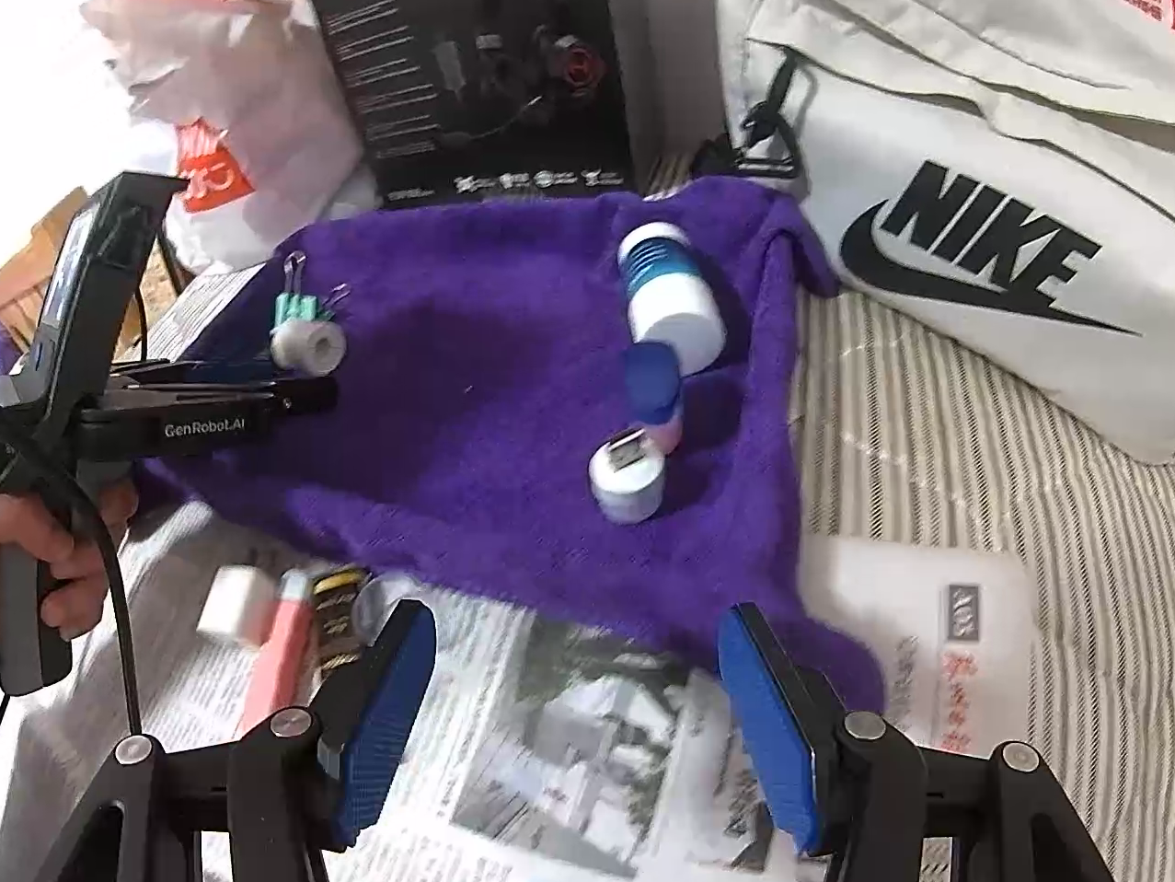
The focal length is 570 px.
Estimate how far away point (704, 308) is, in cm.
21.4
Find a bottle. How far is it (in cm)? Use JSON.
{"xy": [670, 299], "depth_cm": 21.9}
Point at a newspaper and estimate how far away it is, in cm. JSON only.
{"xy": [573, 861], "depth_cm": 13.7}
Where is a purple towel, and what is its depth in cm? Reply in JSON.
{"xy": [486, 320], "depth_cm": 28.7}
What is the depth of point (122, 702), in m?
0.19
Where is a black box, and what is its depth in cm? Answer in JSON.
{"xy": [481, 21], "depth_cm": 26.8}
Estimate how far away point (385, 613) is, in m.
0.20
